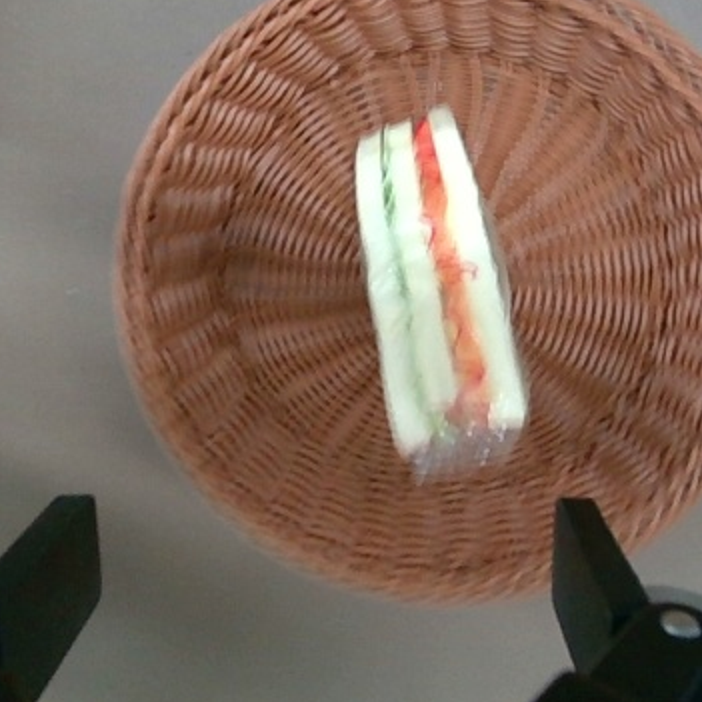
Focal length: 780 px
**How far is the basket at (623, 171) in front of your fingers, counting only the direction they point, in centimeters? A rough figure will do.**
21 centimeters.

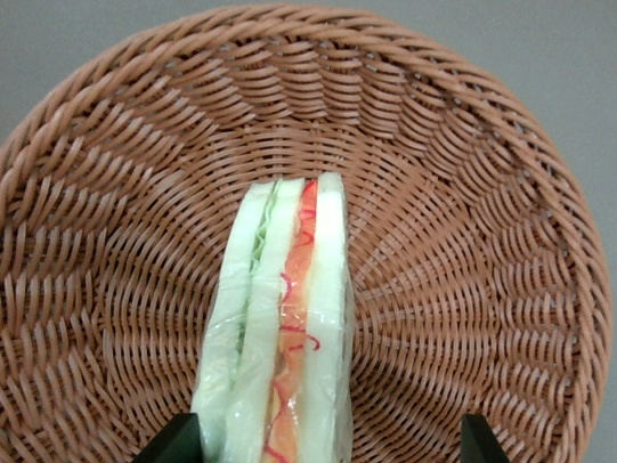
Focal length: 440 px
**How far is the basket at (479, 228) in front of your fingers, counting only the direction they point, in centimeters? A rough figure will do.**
9 centimeters.

